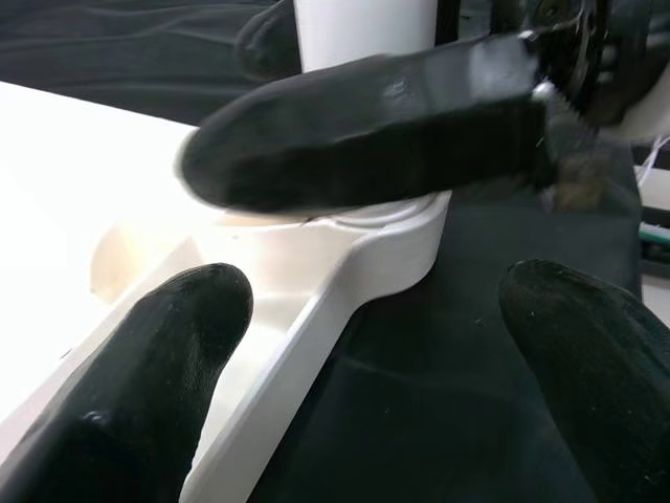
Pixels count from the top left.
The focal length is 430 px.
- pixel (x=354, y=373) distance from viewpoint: 165 mm
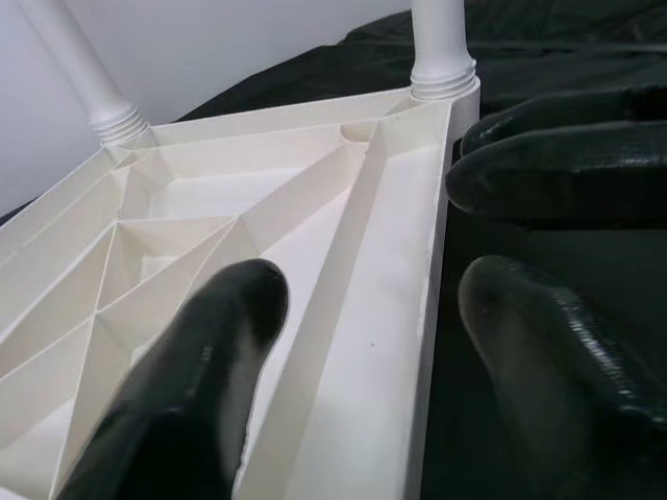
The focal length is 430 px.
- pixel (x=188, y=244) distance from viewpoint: 258 mm
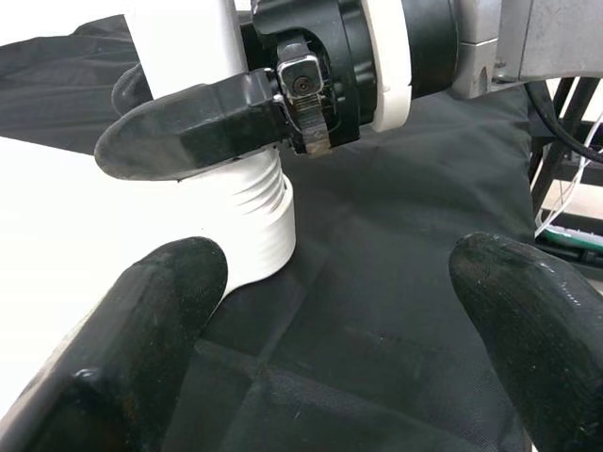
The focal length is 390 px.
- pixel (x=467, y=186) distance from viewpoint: 221 mm
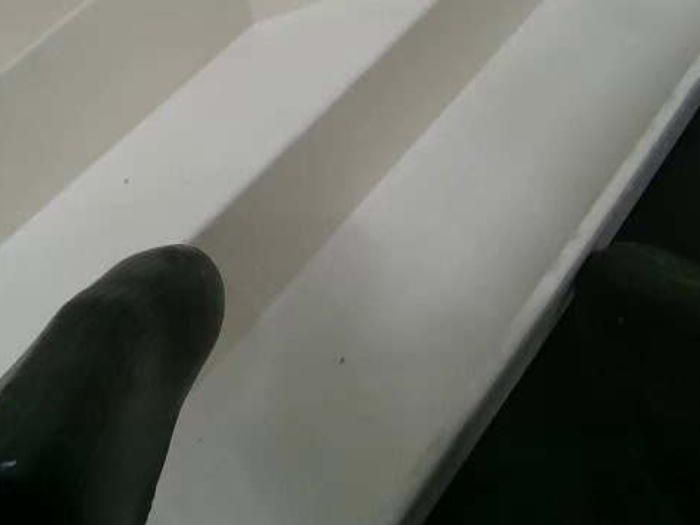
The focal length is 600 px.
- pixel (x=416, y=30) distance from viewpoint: 138 mm
